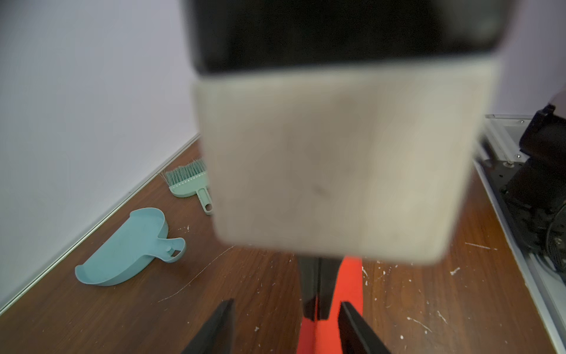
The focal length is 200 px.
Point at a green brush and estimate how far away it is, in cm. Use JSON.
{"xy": [187, 178], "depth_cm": 44.8}
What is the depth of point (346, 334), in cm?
7.8
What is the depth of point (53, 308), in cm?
29.6
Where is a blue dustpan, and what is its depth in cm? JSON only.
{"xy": [138, 242], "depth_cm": 35.2}
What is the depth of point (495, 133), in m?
0.47
